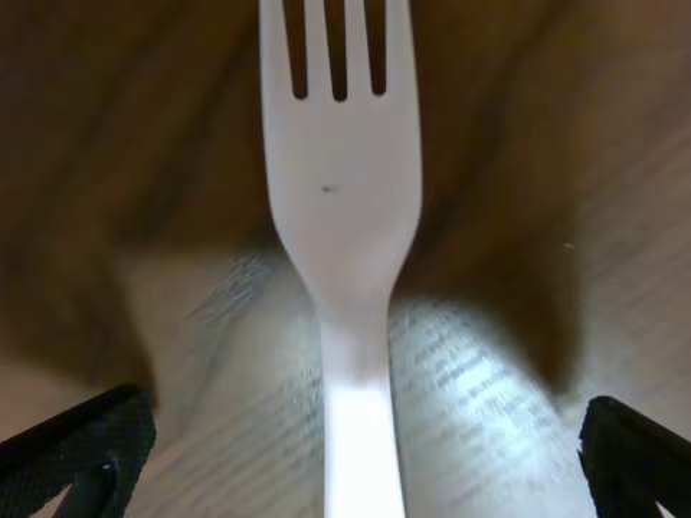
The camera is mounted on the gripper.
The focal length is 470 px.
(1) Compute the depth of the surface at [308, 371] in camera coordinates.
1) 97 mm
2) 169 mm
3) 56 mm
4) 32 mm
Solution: 1) 97 mm
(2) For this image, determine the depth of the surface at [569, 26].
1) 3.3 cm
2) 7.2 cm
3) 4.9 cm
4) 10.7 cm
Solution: 2) 7.2 cm
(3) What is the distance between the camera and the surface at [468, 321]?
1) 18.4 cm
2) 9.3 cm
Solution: 2) 9.3 cm
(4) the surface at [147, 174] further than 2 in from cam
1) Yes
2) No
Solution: 1) Yes
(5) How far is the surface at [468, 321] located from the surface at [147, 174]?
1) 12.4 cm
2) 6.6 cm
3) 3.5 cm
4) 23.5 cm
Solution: 2) 6.6 cm
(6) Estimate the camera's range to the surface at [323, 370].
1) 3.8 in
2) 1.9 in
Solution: 1) 3.8 in
